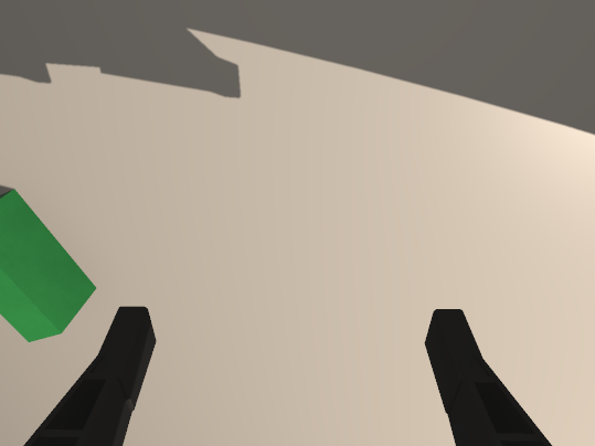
Estimate the left/right move needed to align the gripper with the block at pixel [17, 266].
[a] right 19 centimeters
[b] left 19 centimeters
Answer: [b]
Determine how far the end effector tips are from the point at [252, 320].
[a] 22 centimeters
[b] 12 centimeters
[c] 6 centimeters
[d] 4 centimeters
Answer: [a]
Distance the end effector must still advance to draw level with the block at pixel [17, 266]?
[a] 13 centimeters
[b] 27 centimeters
[c] 6 centimeters
Answer: [a]
State the distance between the gripper fingertips and the point at [576, 426].
[a] 35 centimeters
[b] 120 centimeters
[c] 65 centimeters
Answer: [a]
